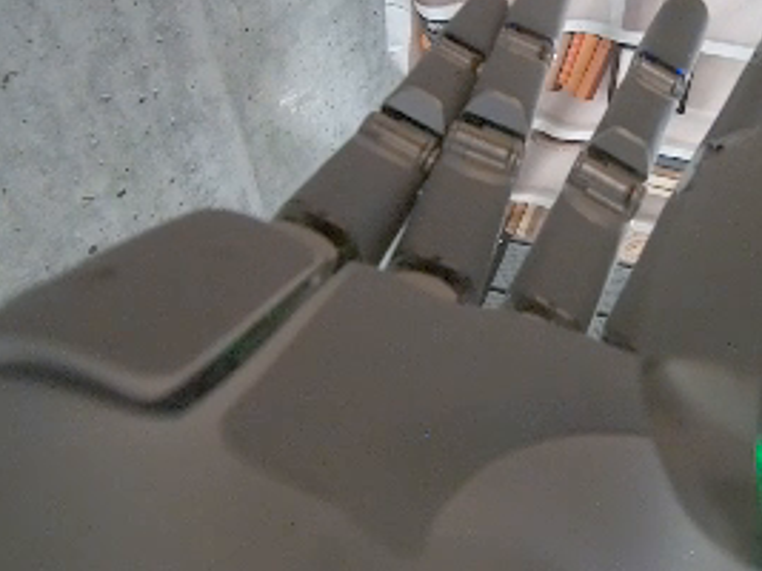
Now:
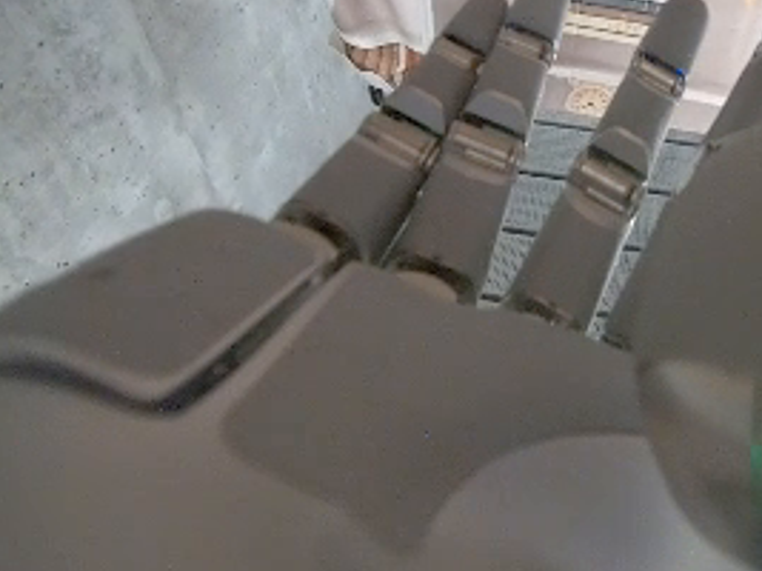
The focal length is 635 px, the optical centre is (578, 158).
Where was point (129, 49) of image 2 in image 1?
[239, 185]
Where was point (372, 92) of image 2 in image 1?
hidden
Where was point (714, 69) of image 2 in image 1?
out of view
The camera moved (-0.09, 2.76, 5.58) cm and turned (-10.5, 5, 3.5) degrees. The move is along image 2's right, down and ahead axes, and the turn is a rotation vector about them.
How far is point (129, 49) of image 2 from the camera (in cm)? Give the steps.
Match in image 1: (239, 185)
Lens distortion: small, but non-square pixels can throw off triangulation
Depth ≈ 73.4 cm
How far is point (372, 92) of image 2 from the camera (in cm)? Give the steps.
Match in image 1: hidden, so can't triangulate
Depth ≈ 146.6 cm
